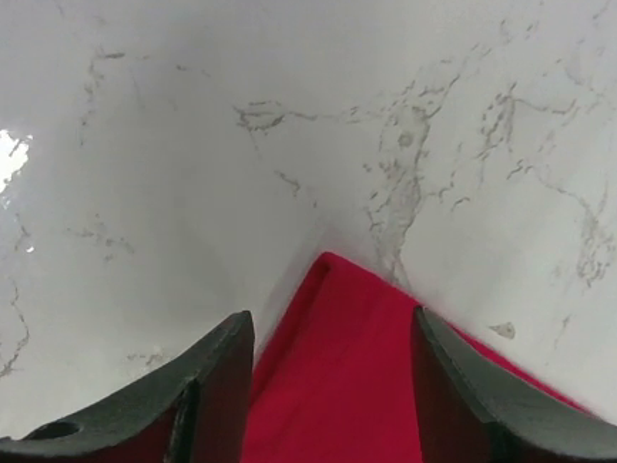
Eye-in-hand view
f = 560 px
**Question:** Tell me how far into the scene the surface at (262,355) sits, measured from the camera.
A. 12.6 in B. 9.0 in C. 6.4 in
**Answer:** C

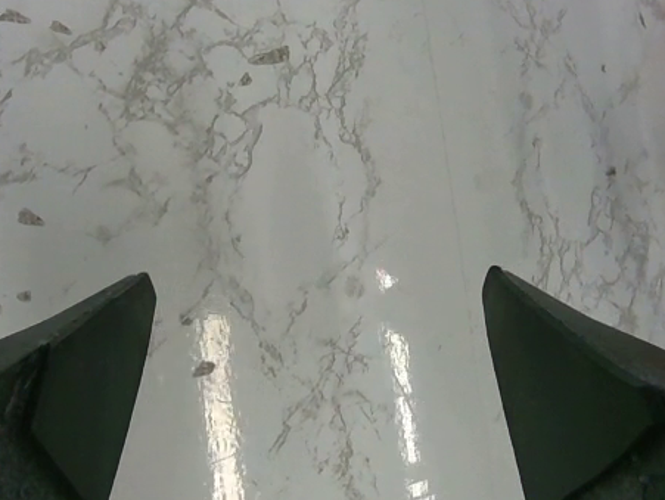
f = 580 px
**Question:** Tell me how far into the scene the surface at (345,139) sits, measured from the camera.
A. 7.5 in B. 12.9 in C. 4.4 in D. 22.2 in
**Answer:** B

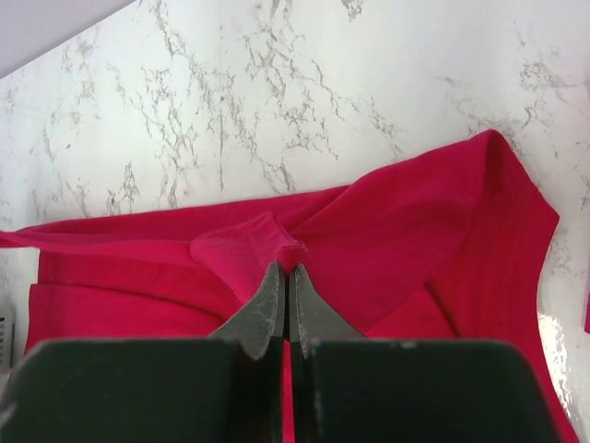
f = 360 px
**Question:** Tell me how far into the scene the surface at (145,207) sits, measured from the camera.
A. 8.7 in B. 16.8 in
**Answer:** B

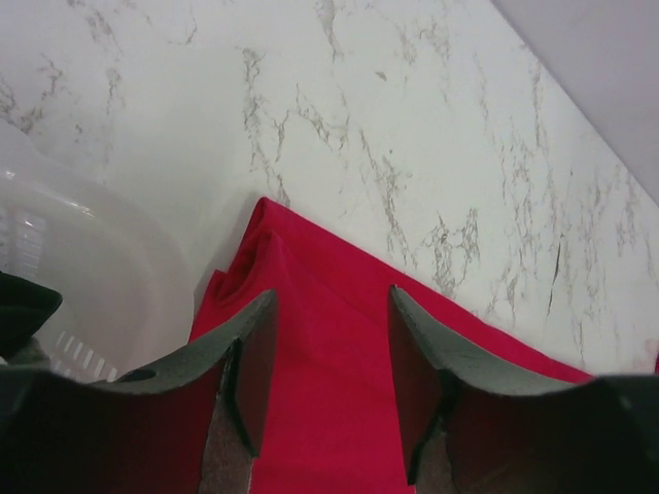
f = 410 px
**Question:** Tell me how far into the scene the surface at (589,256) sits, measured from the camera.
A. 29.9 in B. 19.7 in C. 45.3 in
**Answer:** B

